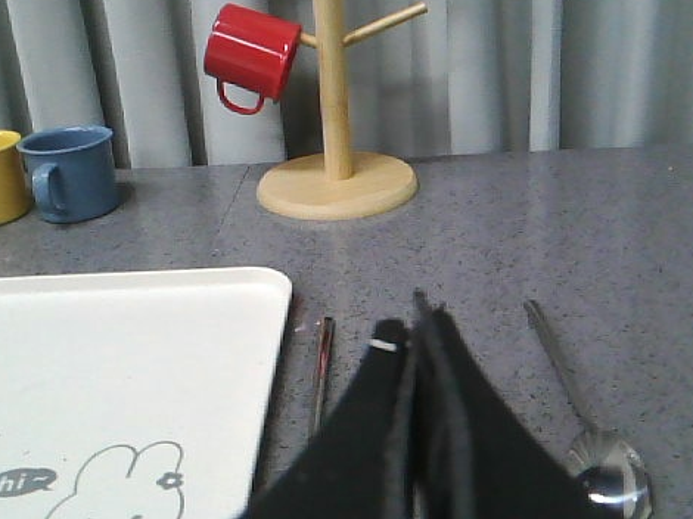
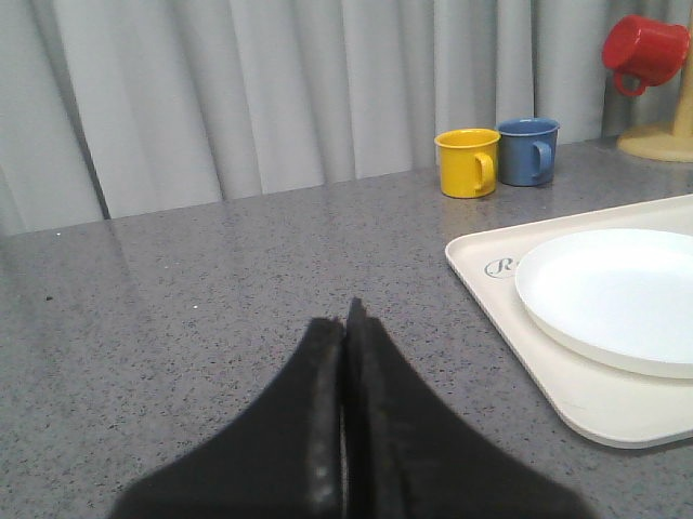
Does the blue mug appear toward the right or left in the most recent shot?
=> right
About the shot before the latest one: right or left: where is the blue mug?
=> left
